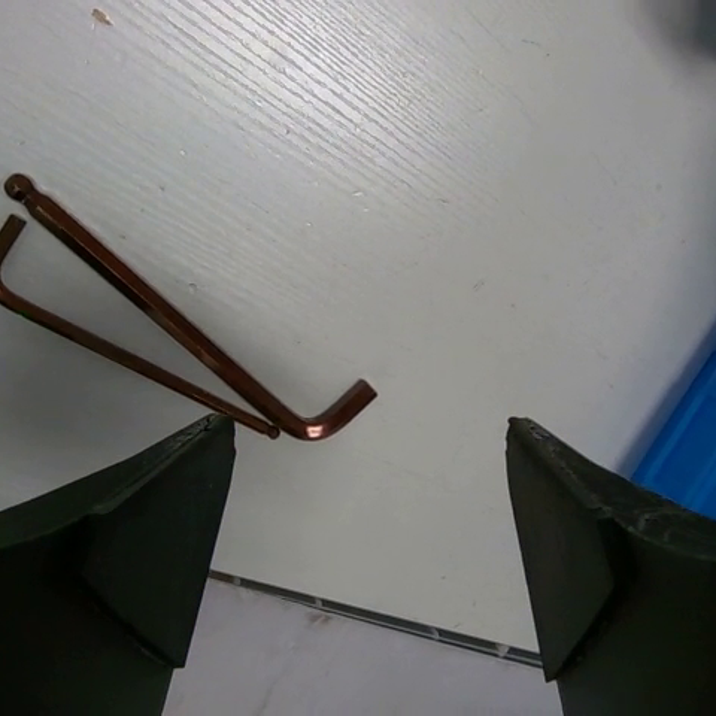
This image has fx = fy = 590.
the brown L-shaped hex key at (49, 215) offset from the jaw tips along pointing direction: 105 millimetres
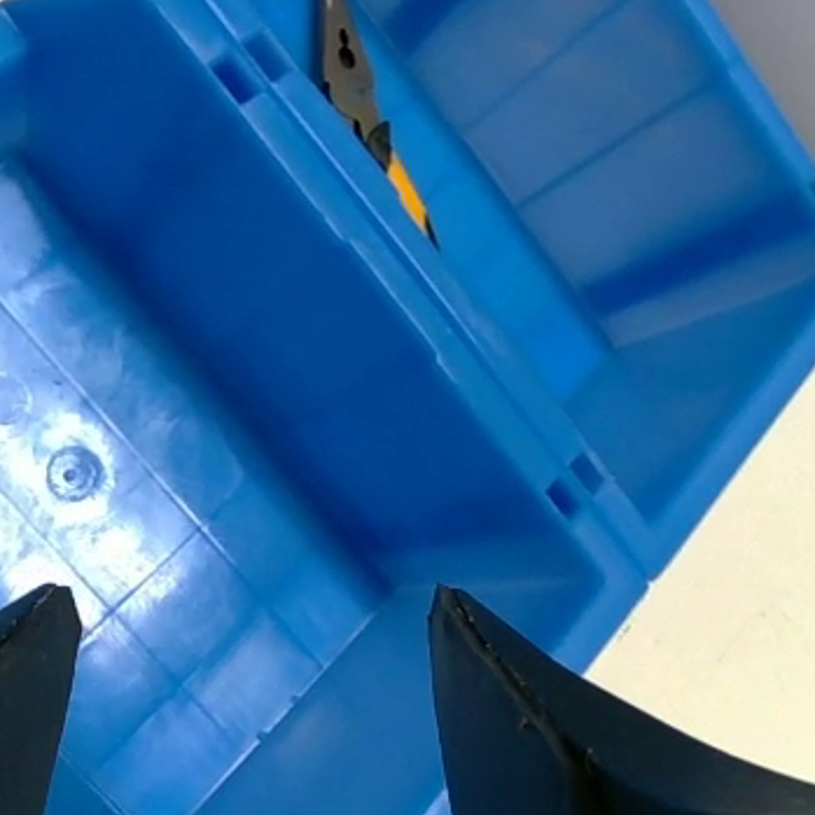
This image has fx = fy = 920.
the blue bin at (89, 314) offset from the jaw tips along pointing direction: 165 millimetres
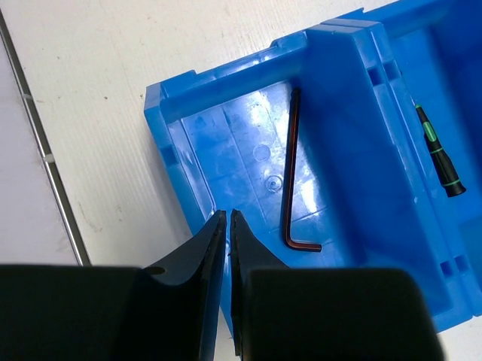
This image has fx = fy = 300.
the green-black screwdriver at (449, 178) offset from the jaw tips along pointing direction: 106 millimetres
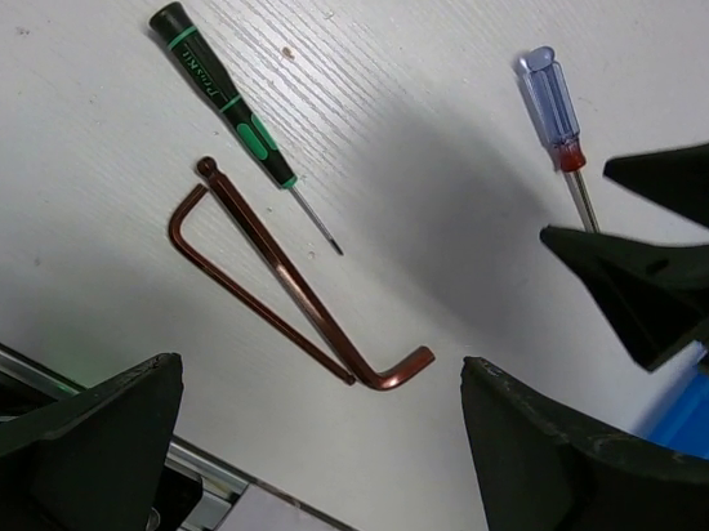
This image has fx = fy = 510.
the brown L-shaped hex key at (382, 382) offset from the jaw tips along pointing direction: 85 millimetres
